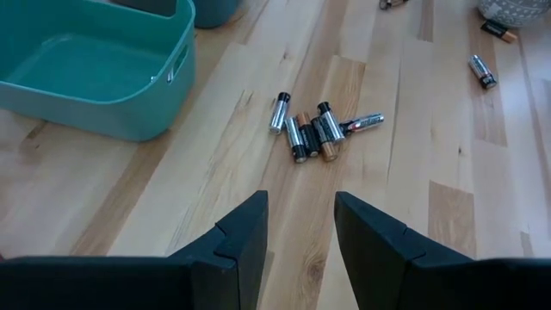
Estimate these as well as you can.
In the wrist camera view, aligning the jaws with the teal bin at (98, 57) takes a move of 22.0 centimeters to the left and 5.6 centimeters up.
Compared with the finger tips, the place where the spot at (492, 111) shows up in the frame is higher.
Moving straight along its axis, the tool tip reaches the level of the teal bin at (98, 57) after 24.5 centimeters.
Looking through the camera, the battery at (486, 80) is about 35.1 centimeters away.
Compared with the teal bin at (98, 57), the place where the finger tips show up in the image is lower.
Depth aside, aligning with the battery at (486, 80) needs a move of 25.4 centimeters to the right and 2.8 centimeters up.
